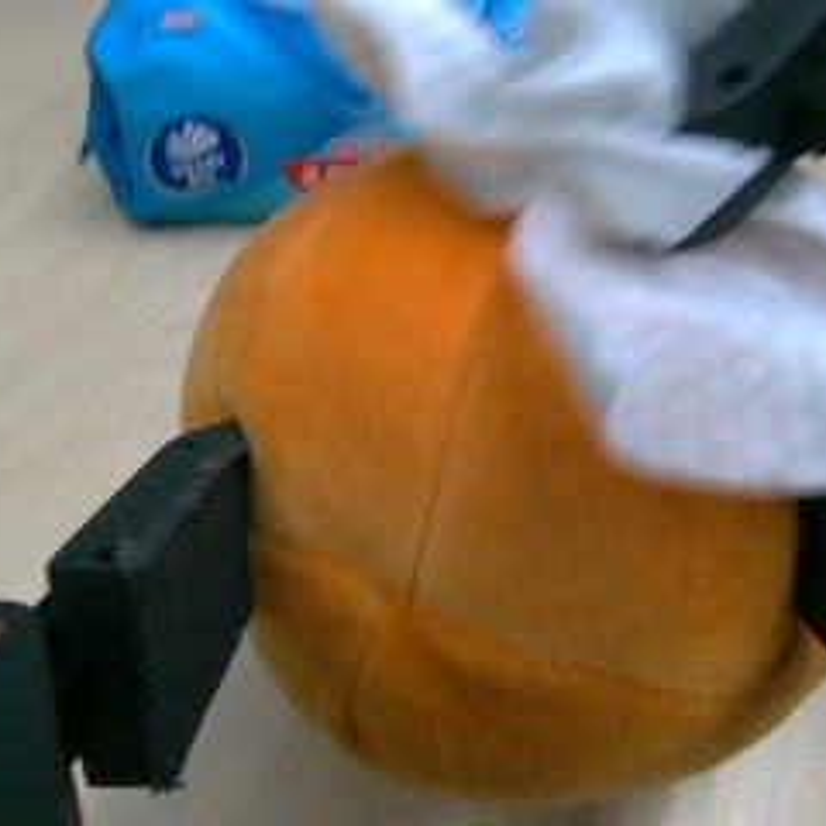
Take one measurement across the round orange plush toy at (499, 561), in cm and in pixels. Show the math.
Real size ≈ 8.3 cm
Edge pixels: (218, 290), (711, 765)
Apparent size = √((711 − 218)² + (765 − 290)²) = 685 px
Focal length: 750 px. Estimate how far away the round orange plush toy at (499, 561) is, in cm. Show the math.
Distance = focal length × real size / apparent size = 750 × 8.3 / 685 = 9.1 cm
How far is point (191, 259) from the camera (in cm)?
28.5
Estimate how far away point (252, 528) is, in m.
0.091
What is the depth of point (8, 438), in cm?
21.9
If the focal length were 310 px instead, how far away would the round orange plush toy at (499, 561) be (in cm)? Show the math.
Distance = focal length × real size / apparent size = 310 × 8.3 / 685 = 3.8 cm
